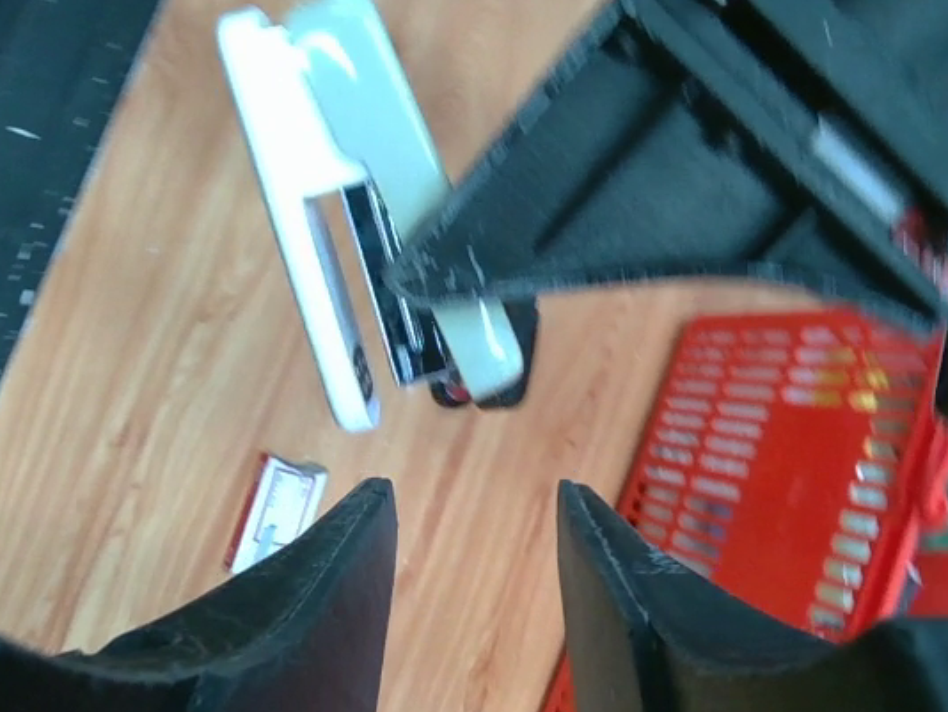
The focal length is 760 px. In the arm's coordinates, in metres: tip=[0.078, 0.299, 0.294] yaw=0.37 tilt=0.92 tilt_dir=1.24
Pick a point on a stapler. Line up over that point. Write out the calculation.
Stapler: pixel (313, 224)
Spot straight below the gripper: (90, 338)
Error right in the picture ≈ 0.002 m
Error up in the picture ≈ 0.051 m
Picture right, in the arm's axes = (cos(yaw), sin(yaw)) = (cos(0.37), sin(0.37)) = (0.932, 0.362)
Picture up, in the arm's axes = (-sin(yaw), cos(yaw)) = (-0.362, 0.932)
Move = error right · picture right + error up · picture up = 0.002 · (0.932, 0.362) + 0.051 · (-0.362, 0.932) = (-0.017, 0.048) m
New position = tip + move = (0.078, 0.299) + (-0.017, 0.048) = (0.061, 0.347) m
Length of the move = √((-0.017)² + 0.048²) = 0.051 m
Lined up before the move (within 0.02 m)? 0.051 ≥ 0.02, so no
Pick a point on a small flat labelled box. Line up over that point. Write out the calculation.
Small flat labelled box: pixel (276, 508)
Spot straight below the gripper: (90, 338)
Error right in the picture ≈ 0.081 m
Error up in the picture ≈ -0.102 m
Picture right, in the arm's axes = (cos(yaw), sin(yaw)) = (cos(0.37), sin(0.37)) = (0.932, 0.362)
Picture up, in the arm's axes = (-sin(yaw), cos(yaw)) = (-0.362, 0.932)
Move = error right · picture right + error up · picture up = 0.081 · (0.932, 0.362) + (-0.102) · (-0.362, 0.932) = (0.112, -0.066) m
New position = tip + move = (0.078, 0.299) + (0.112, -0.066) = (0.190, 0.233) m
Length of the move = √(0.112² + (-0.066)²) = 0.130 m
Lined up before the move (within 0.02 m)? 0.130 ≥ 0.02, so no
